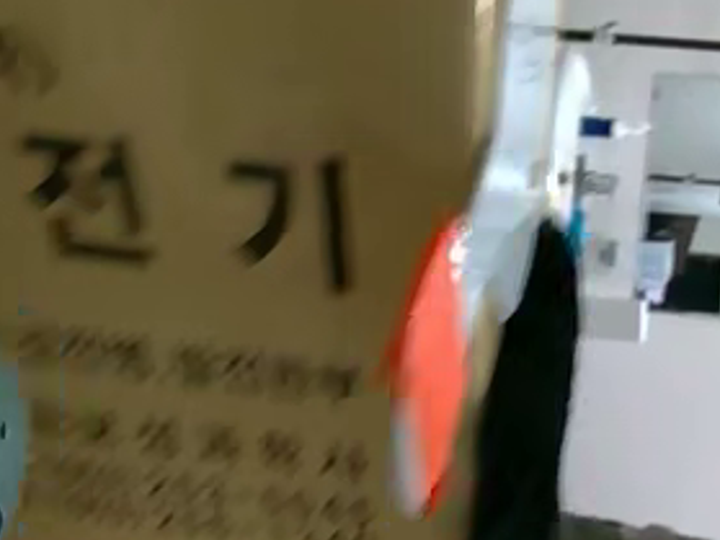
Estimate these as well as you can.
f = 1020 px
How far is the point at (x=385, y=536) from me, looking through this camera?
About 6.6 inches.
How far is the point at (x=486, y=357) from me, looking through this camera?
About 6.0 inches.
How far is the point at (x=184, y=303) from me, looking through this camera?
About 6.0 inches.
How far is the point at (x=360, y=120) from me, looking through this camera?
About 5.0 inches.
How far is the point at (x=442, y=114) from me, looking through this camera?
About 4.9 inches.
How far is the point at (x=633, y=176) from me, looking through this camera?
About 97.6 inches.
